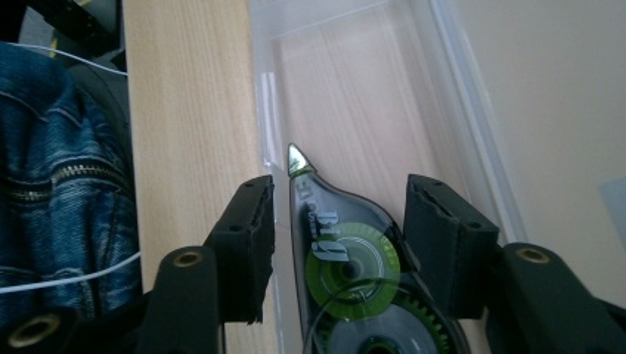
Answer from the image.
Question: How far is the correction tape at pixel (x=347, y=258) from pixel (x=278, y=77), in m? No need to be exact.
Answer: Around 0.10 m, point to point.

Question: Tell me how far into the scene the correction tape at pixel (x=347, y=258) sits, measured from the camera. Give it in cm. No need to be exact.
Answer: Around 9 cm.

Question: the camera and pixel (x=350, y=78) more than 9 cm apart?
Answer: Yes.

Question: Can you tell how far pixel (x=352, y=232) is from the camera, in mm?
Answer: Close to 92 mm.

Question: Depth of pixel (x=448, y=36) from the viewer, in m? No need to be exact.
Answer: About 0.13 m from the camera.

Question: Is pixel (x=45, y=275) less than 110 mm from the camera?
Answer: No.

